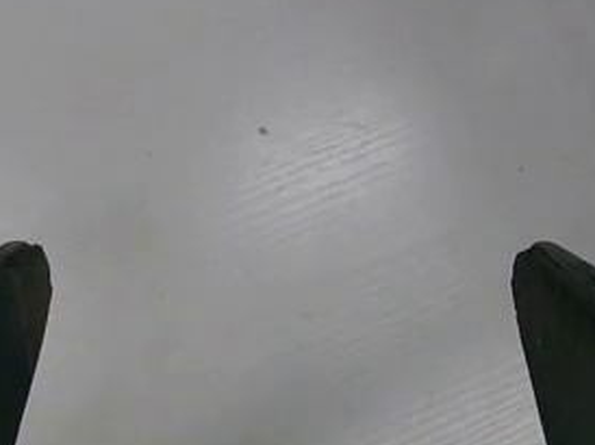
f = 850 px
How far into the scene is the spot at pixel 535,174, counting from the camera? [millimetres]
It's roughly 366 mm from the lens.
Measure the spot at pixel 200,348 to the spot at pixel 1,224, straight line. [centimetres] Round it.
The distance is about 9 cm.
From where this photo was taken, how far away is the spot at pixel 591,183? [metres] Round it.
About 0.37 m from the camera.
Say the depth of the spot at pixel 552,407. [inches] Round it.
It's about 5 in away.
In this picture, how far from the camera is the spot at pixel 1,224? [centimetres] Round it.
32 cm or so.
